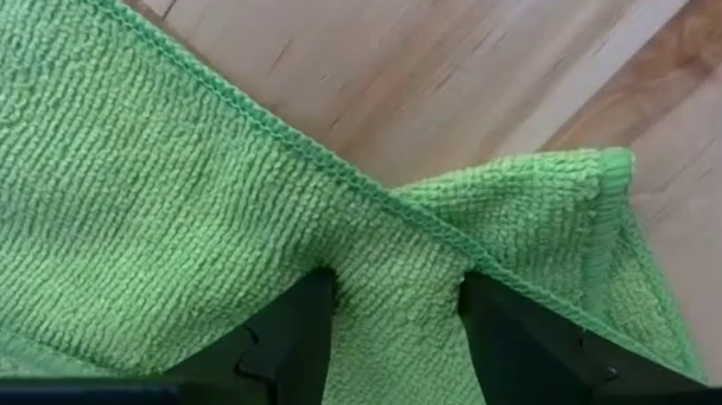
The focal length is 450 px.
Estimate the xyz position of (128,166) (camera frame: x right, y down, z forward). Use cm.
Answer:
(-5.2, -0.8, 10.2)

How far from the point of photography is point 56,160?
101 millimetres

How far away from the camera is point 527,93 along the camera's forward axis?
0.096m

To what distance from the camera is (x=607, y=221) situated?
0.097 metres

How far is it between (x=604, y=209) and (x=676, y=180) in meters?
0.019

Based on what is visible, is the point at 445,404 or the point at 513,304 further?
the point at 445,404

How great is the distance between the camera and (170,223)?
0.106 m

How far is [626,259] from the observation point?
0.342ft

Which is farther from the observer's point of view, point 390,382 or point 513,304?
point 390,382

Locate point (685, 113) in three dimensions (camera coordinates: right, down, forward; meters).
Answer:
(0.069, -0.019, 0.095)

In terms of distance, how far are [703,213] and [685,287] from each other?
0.018 meters

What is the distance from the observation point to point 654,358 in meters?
0.105

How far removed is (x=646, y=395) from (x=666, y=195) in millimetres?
68

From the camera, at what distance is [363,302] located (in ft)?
0.356

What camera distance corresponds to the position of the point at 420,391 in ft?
0.380

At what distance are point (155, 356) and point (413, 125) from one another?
0.085 meters

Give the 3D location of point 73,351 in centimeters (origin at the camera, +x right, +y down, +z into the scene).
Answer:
(-7.2, 3.7, 11.2)

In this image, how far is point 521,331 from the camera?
0.075m

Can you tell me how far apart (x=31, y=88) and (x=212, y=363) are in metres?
0.079

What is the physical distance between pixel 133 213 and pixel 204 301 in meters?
0.026
